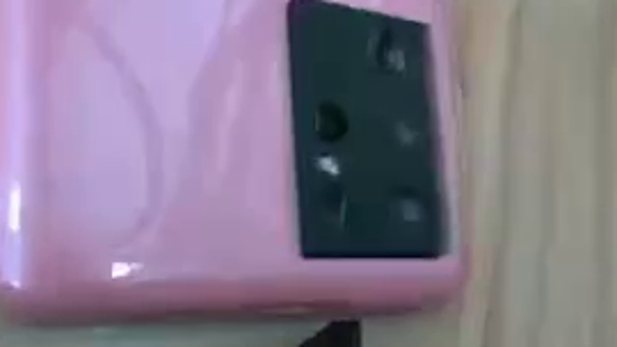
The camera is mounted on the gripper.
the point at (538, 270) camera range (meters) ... 0.155
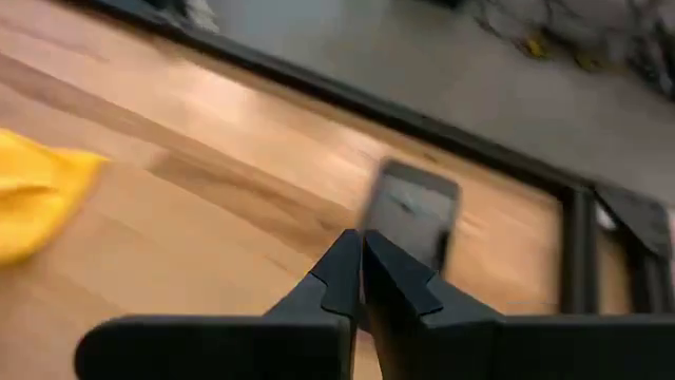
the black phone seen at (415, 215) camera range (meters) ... 0.285
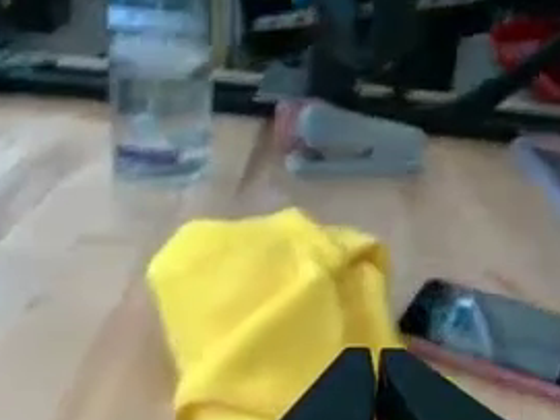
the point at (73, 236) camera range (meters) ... 0.488
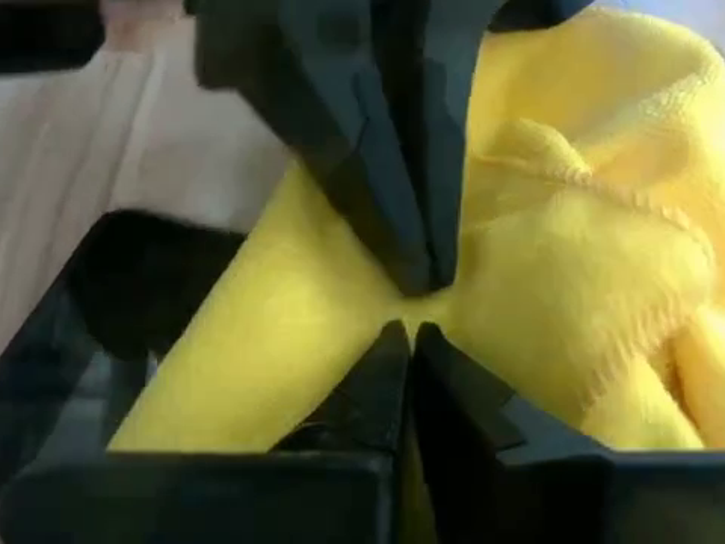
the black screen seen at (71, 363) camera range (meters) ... 0.102
